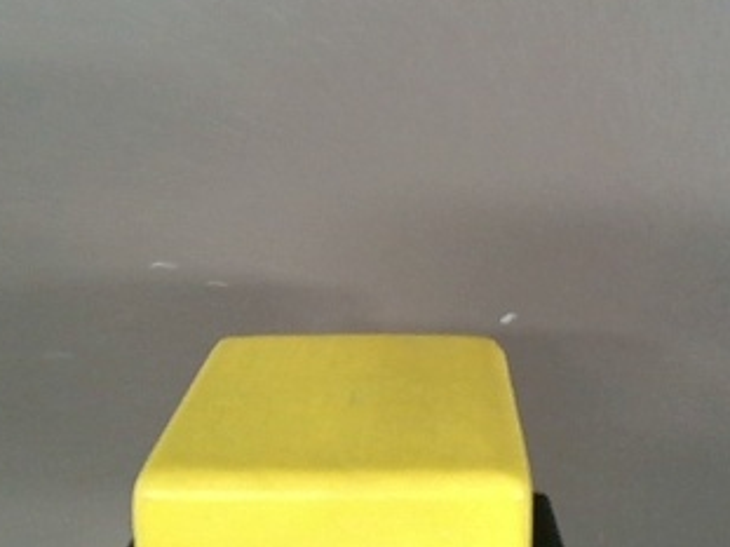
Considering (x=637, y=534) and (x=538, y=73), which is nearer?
(x=538, y=73)

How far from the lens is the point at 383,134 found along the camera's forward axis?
200mm

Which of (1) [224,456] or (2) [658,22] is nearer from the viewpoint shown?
(1) [224,456]

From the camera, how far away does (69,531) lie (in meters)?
0.232

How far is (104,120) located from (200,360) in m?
0.059

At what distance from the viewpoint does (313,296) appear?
0.211 meters

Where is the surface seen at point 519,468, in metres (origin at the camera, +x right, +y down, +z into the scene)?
(0.020, 0.025, 0.120)

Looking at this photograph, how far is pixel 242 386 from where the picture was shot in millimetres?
148

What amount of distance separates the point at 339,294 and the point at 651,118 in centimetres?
8.0

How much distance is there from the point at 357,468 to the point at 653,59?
0.118m

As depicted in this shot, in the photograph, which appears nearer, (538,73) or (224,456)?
(224,456)

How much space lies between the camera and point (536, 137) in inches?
7.75

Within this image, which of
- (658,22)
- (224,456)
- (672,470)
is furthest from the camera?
(672,470)

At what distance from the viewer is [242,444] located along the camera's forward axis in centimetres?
12.7

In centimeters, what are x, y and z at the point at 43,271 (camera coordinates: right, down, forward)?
(-7.4, -0.1, 21.5)

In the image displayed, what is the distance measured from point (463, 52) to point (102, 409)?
0.119m

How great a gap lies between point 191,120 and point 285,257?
0.037 m

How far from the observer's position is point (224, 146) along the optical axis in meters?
0.204

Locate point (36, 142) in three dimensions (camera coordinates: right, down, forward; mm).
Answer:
(-74, -30, 207)

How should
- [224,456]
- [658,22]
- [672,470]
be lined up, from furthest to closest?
[672,470] > [658,22] > [224,456]

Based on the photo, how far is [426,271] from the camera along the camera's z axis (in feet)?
0.680

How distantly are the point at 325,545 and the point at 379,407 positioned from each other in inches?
1.04

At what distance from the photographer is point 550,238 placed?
0.665 ft
